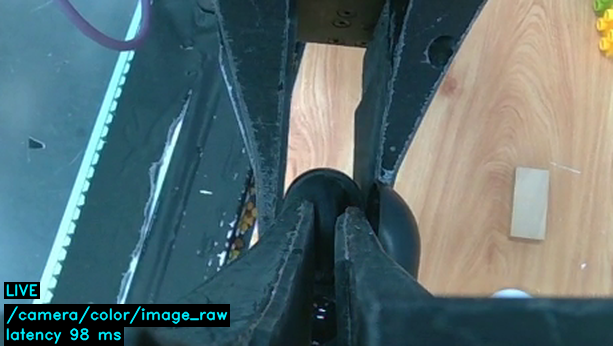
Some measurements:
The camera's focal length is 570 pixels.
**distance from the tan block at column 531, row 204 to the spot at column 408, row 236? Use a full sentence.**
The segment joining the tan block at column 531, row 204 and the spot at column 408, row 236 has a length of 28 centimetres.

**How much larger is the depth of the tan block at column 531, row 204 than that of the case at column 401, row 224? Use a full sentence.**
The tan block at column 531, row 204 is more remote from the camera than the case at column 401, row 224 by 25 centimetres.

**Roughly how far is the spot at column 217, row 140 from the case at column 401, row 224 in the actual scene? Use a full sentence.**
The estimated distance from the case at column 401, row 224 to the spot at column 217, row 140 is 31 centimetres.

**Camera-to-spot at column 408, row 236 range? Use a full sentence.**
In camera coordinates, the spot at column 408, row 236 has a depth of 15 centimetres.

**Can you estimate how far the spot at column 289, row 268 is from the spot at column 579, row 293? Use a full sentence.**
As the crow flies, the spot at column 579, row 293 to the spot at column 289, row 268 is 36 centimetres.

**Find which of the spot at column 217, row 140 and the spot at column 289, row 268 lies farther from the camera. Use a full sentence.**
Comparing the spot at column 289, row 268 and the spot at column 217, row 140, the more distant object is the spot at column 217, row 140.

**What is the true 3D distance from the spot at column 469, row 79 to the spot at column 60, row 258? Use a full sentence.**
The distance separating the spot at column 469, row 79 and the spot at column 60, row 258 is roughly 34 centimetres.

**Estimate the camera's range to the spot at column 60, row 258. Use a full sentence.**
The range from the camera to the spot at column 60, row 258 is 44 centimetres.

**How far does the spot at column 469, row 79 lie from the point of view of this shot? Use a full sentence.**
From the viewpoint of this photo, the spot at column 469, row 79 is 43 centimetres away.

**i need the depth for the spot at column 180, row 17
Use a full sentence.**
The spot at column 180, row 17 has a depth from the camera of 46 centimetres.

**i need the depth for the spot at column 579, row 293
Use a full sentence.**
The camera is separated from the spot at column 579, row 293 by 40 centimetres.

